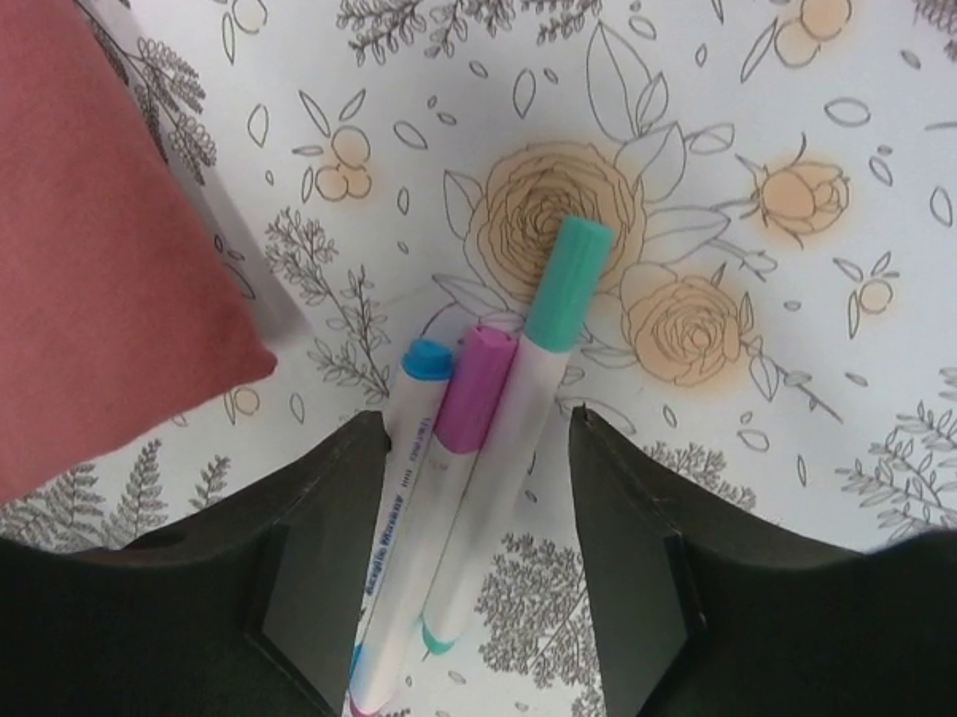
lateral correction for the red cloth at [112, 323]	left
the pink pen at [484, 366] offset left or right	right 0.002 metres
the pink pen at [484, 366] observed depth	0.150 metres
